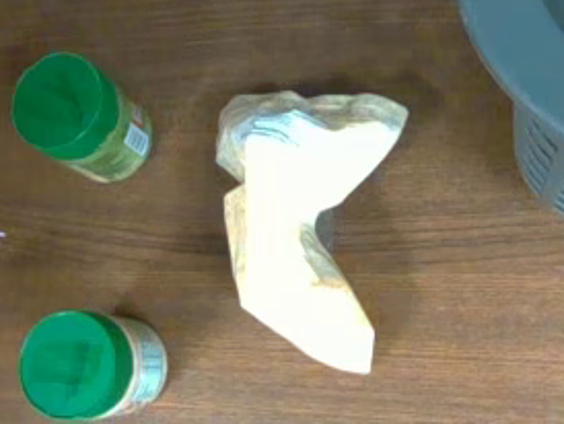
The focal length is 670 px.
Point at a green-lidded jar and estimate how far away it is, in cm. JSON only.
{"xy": [77, 116], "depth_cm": 42.7}
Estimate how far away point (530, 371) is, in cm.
41.8
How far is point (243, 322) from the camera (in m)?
0.47
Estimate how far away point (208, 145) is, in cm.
49.1
